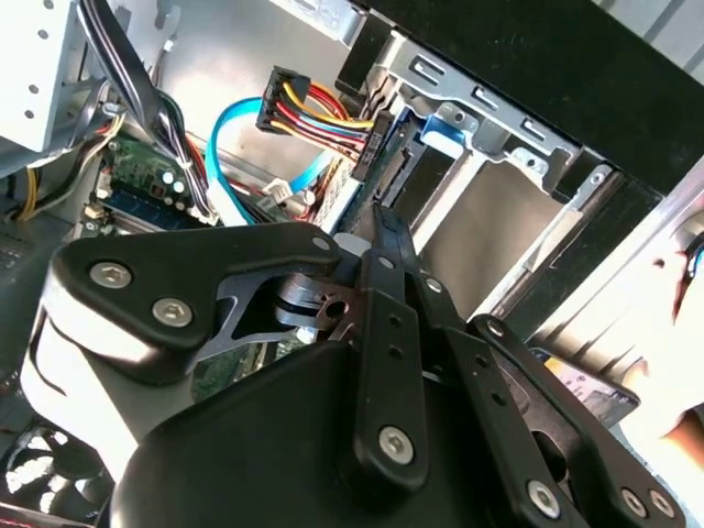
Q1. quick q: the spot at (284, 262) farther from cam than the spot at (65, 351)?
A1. yes

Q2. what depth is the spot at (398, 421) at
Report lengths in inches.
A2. 2.7 inches

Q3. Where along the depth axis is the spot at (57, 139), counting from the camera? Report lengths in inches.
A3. 9.4 inches

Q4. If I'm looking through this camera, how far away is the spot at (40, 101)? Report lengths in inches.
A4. 6.2 inches

